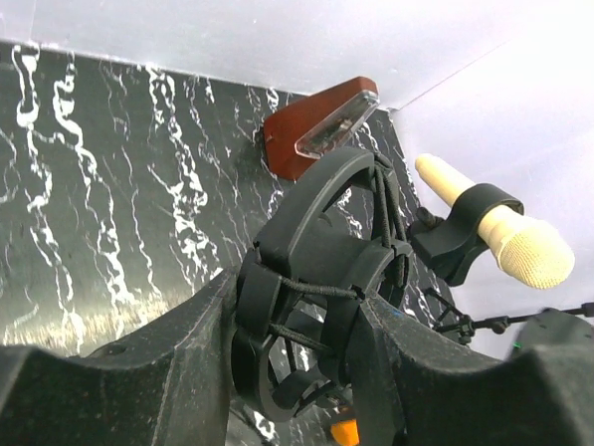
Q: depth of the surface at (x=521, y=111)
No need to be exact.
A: around 79 centimeters
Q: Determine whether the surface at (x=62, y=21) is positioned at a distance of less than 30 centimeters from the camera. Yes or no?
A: no
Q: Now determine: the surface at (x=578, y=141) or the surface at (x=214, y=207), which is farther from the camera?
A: the surface at (x=578, y=141)
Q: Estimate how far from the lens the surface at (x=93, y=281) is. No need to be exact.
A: around 43 centimeters
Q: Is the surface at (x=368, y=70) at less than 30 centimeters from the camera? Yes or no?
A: no
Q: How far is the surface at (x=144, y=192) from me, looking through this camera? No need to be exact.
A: around 50 centimeters
